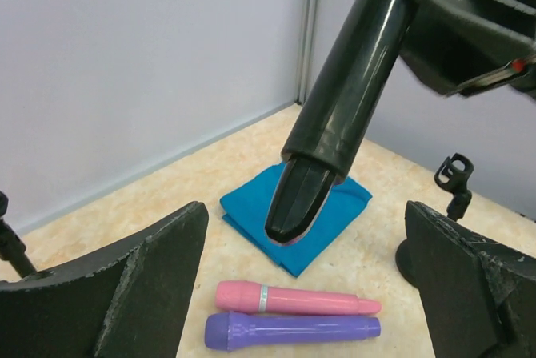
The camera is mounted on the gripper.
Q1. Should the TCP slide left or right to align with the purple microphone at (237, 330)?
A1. left

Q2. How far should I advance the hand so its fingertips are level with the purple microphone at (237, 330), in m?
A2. 0.039

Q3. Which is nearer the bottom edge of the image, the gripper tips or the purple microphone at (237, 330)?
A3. The purple microphone at (237, 330)

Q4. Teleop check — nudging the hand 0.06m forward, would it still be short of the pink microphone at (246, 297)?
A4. Yes

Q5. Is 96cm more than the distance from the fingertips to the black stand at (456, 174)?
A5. Yes

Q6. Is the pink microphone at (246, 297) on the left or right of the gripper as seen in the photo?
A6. left

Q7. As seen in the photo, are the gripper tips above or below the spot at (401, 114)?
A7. Below

